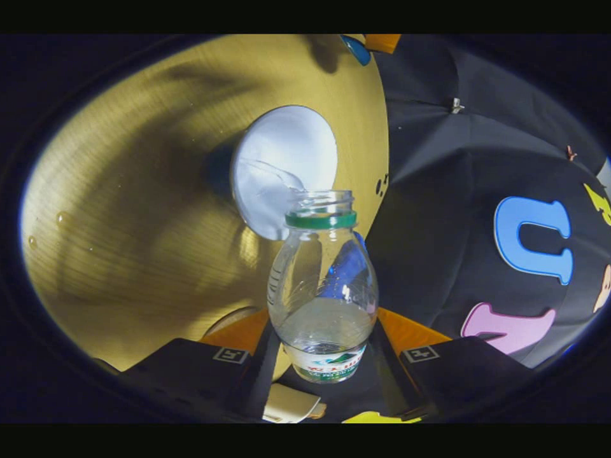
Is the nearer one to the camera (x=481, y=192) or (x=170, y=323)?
(x=170, y=323)

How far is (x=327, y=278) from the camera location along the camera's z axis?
95 mm

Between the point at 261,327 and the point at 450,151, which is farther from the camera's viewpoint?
the point at 450,151

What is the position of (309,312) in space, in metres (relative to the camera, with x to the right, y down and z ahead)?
(0.001, 0.046, 0.096)

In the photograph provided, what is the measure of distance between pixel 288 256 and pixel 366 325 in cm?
6.1

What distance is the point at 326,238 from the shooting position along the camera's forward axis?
3.78 inches

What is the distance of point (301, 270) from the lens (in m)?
0.097

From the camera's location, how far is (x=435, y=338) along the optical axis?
0.265 feet

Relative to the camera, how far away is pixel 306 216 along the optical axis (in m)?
0.093

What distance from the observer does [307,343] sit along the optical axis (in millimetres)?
97

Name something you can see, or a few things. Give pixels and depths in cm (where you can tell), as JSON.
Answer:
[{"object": "round tan coaster", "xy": [228, 321]}, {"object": "teacup", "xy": [284, 165]}, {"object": "bottle", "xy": [322, 280], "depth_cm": 9.5}]

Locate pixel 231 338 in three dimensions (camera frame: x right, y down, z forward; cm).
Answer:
(-4.1, 6.5, 9.4)

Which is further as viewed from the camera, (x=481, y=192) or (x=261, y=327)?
(x=481, y=192)

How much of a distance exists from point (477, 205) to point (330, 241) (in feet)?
2.377

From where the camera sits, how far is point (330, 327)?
0.095 meters

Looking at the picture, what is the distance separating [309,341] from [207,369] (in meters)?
0.057

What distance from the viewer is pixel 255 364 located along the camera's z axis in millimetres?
71

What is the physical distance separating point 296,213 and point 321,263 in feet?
0.094
